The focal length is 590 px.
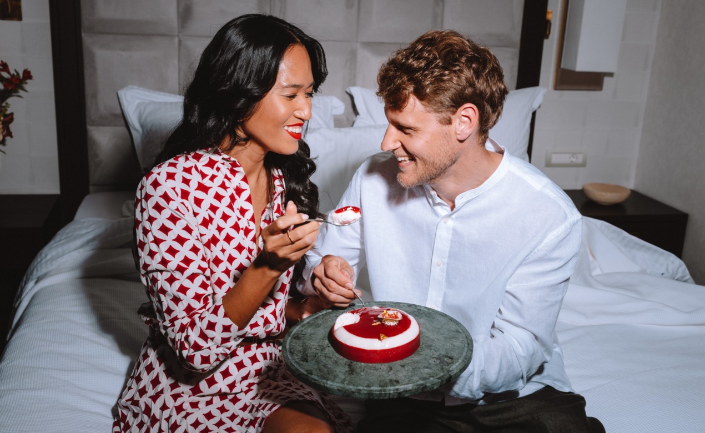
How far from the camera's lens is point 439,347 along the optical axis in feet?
3.42

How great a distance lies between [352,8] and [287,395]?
198cm

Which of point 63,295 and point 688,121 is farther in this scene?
point 688,121

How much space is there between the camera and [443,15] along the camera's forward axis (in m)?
2.84

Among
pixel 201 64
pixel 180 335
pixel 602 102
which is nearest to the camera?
pixel 180 335

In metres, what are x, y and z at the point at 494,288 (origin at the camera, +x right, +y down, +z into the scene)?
(0.34, 0.17, 1.42)

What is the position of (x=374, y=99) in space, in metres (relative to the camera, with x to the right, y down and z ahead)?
(0.10, -0.54, 2.73)

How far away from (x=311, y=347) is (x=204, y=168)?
1.72 feet

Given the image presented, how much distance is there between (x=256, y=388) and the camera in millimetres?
1358

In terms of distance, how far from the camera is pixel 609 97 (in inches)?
125

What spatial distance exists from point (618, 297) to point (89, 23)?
2395 millimetres

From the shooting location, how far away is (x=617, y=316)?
6.33 ft

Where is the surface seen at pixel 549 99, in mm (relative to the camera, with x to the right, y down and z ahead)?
(1038, -616, 3117)

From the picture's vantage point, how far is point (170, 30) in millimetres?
2652

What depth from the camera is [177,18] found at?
8.68ft

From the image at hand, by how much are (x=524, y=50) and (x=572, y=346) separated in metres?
1.70

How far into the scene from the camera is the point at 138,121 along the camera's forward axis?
2.51 metres

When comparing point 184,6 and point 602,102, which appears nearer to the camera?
point 184,6

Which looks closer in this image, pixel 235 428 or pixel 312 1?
pixel 235 428

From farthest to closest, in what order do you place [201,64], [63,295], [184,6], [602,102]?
[602,102] > [184,6] > [63,295] > [201,64]

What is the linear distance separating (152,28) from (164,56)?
5.1 inches

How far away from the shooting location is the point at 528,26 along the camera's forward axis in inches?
114

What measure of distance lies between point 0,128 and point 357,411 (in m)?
2.06
